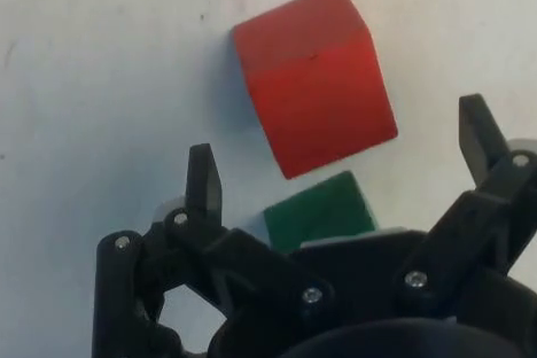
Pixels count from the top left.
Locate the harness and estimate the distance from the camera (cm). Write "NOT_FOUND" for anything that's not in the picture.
NOT_FOUND
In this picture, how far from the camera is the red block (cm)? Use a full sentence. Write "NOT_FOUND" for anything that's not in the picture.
The picture puts the red block at a depth of 25.5 centimeters.
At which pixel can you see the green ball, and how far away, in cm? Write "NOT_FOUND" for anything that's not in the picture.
NOT_FOUND
